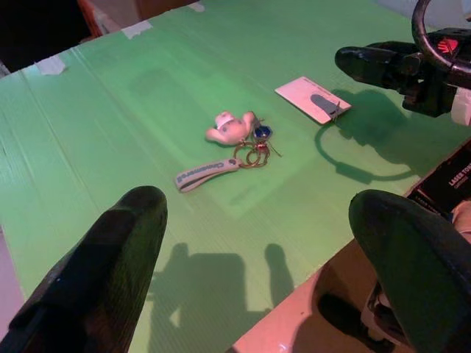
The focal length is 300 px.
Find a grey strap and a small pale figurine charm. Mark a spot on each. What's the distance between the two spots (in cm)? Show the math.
Grey strap: at (192, 178), depth ≈ 28.4 cm
Small pale figurine charm: at (231, 132), depth ≈ 30.7 cm
Gap in the image plane ≈ 6.0 cm
Depth gap = 30.7 − 28.4 = 2.3 cm
Distance = √(gap in the image plane² + depth gap²) = √(6.0² + 2.3²) = 6.4 cm
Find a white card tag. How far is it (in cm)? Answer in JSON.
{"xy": [322, 106], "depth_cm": 35.5}
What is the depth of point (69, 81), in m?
0.401
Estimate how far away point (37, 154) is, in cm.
32.5
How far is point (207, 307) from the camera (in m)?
0.232
